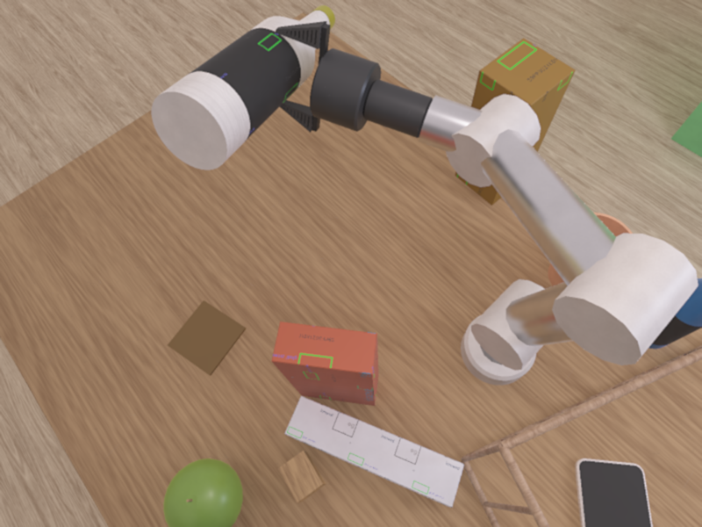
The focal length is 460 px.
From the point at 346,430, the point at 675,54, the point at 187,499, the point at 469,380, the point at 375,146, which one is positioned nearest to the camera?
the point at 187,499

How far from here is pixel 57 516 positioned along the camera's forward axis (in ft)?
3.627

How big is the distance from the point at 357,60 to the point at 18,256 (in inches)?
22.63

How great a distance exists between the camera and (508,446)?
0.355 meters

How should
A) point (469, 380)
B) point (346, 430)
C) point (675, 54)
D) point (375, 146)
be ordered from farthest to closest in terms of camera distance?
point (675, 54), point (375, 146), point (469, 380), point (346, 430)

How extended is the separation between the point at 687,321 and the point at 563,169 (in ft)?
3.486

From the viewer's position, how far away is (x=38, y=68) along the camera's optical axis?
5.873 ft

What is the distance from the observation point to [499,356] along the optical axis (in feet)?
1.583

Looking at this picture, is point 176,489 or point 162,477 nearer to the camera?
point 176,489

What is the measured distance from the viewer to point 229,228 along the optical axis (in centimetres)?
68.3

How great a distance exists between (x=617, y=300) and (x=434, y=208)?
39.6 cm

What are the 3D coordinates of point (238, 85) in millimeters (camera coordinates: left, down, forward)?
(101, -159, 416)

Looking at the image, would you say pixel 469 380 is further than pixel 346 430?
Yes

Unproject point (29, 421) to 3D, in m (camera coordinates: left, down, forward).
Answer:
(0.836, 0.409, 1.208)

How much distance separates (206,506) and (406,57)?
5.325 feet

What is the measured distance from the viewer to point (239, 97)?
0.415 meters

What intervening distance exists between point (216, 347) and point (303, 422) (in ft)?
0.527

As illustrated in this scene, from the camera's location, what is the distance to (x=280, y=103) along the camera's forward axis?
48.2cm

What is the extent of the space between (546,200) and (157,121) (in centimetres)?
34.3

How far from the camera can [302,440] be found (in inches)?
20.22

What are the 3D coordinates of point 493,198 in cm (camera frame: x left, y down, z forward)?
(-20.2, -9.1, 65.8)

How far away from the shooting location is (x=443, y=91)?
1.614 metres
